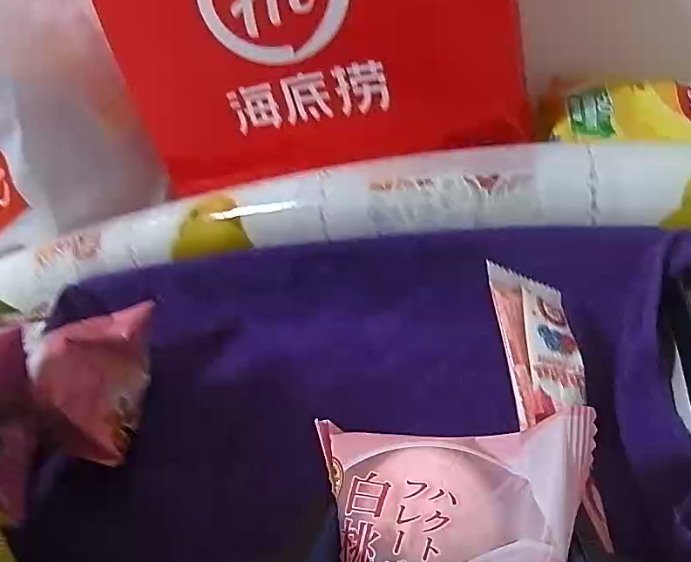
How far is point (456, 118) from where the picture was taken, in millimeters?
263 millimeters.
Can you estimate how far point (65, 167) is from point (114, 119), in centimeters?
4.6 centimeters.
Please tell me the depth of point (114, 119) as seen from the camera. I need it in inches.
13.4 inches.
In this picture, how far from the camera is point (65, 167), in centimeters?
33.0 centimeters.
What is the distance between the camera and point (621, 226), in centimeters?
20.6 centimeters.
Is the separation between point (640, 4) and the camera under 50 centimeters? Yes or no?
Yes.
